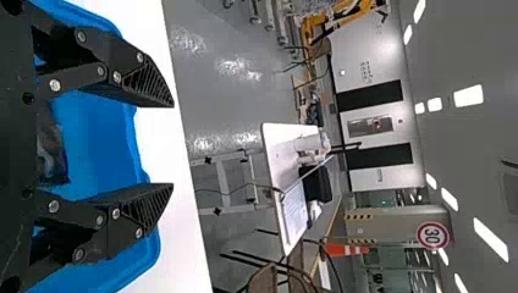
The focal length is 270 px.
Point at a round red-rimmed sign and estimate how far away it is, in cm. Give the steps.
Location: (433, 236)
Edge pixels: (417, 236), (448, 236)
Size in pixels = 448 − 417 = 31 px
Real size ≈ 46.1 cm
Distance from the camera = focal length × real size ÷ size in pixels = 270 × 46.1 ÷ 31 = 401.5 cm
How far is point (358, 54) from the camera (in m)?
8.45
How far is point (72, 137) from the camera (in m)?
0.35
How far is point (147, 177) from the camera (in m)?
0.35
